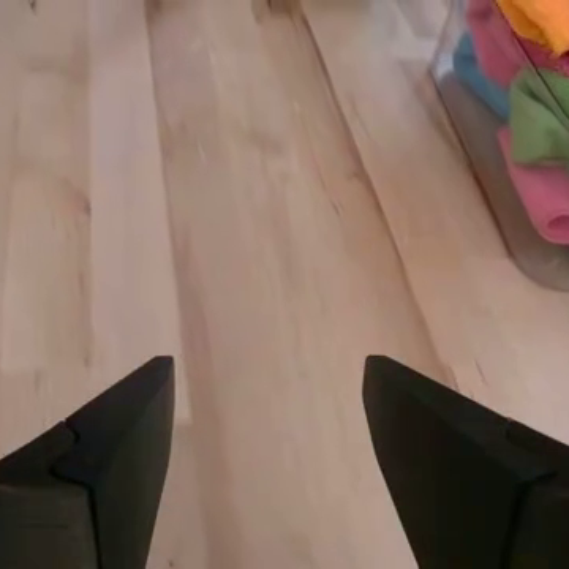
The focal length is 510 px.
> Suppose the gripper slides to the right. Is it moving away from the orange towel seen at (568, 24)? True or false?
False
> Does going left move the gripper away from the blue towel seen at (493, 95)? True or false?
True
